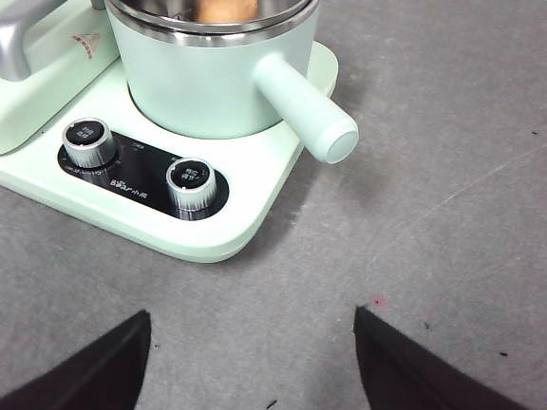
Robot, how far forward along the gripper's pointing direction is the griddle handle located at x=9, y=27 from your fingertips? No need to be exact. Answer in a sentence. Moving straight along its axis, the tool tip reaches the level of the griddle handle located at x=9, y=27 after 23 centimetres.
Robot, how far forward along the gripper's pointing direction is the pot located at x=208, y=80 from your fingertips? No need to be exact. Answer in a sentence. Moving straight along its axis, the tool tip reaches the level of the pot located at x=208, y=80 after 20 centimetres.
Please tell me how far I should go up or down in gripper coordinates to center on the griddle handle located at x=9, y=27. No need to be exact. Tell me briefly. Move the gripper 9 centimetres up.
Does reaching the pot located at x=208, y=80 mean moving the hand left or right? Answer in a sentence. In this image, the pot located at x=208, y=80 sits on the gripper's left.
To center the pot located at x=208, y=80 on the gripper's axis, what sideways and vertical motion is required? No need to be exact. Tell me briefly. Shift 3 centimetres left and 6 centimetres up.
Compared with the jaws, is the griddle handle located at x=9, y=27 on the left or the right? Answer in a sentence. The side of the gripper that the griddle handle located at x=9, y=27 is on is the left.
